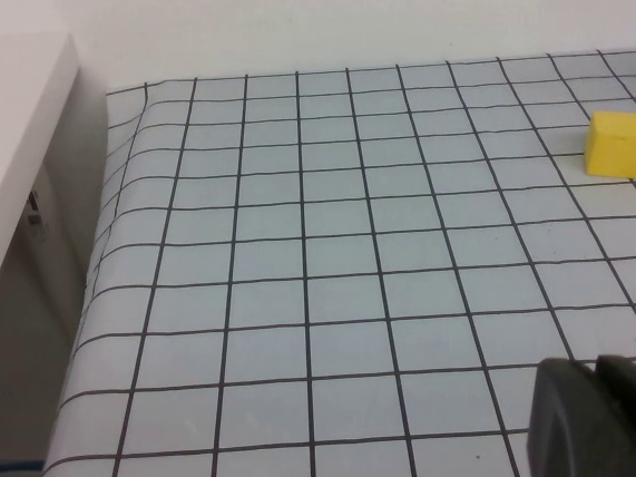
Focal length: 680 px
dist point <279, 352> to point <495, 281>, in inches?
6
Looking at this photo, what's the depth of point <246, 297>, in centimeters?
46
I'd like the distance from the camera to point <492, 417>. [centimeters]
38
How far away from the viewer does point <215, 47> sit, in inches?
27
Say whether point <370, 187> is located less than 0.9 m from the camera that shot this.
yes
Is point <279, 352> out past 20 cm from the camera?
yes
